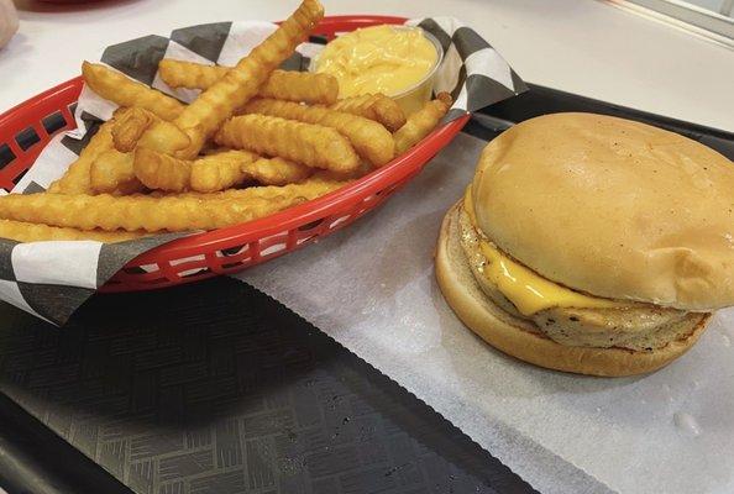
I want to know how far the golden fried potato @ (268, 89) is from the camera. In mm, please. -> The golden fried potato @ (268, 89) has a depth from the camera of 366mm.
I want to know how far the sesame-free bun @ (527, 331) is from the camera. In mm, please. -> Measured from the camera, the sesame-free bun @ (527, 331) is 309mm away.
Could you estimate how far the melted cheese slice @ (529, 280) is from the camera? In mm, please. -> Measured from the camera, the melted cheese slice @ (529, 280) is 299mm away.
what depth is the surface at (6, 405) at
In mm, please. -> The camera sees the surface at (6, 405) at a depth of 305mm.
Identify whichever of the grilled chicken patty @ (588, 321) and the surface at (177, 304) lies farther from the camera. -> Out of the grilled chicken patty @ (588, 321) and the surface at (177, 304), the one further from the camera is the surface at (177, 304).
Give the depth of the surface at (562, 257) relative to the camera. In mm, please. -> From the lens, the surface at (562, 257) is about 291mm away.
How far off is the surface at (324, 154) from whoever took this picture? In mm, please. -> Seen from the camera, the surface at (324, 154) lies at a depth of 323mm.
